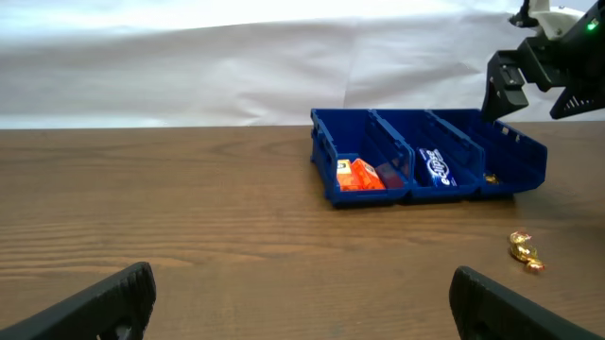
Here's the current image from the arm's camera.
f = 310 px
The estimated depth of the orange box @ (364, 170) from the camera is 41.9 cm.
The left-right offset of the orange box @ (364, 170) with respect to the end effector is 7.4 cm to the right.
